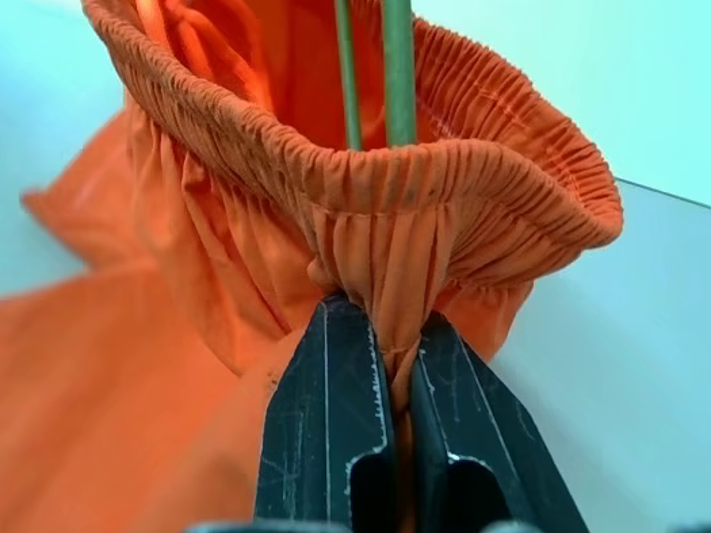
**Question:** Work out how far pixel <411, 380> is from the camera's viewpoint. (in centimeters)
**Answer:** The camera sees pixel <411, 380> at a depth of 7.2 cm.

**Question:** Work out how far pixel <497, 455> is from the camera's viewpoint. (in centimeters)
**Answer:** The camera sees pixel <497, 455> at a depth of 6.1 cm.

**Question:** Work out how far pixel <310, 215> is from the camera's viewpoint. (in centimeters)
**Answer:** The camera sees pixel <310, 215> at a depth of 7.3 cm.

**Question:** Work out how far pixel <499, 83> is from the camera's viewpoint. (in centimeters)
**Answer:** The camera sees pixel <499, 83> at a depth of 11.6 cm.

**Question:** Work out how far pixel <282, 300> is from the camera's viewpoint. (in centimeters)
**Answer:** The camera sees pixel <282, 300> at a depth of 11.6 cm.

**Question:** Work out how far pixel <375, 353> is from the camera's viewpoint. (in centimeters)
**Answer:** The camera sees pixel <375, 353> at a depth of 7.1 cm.

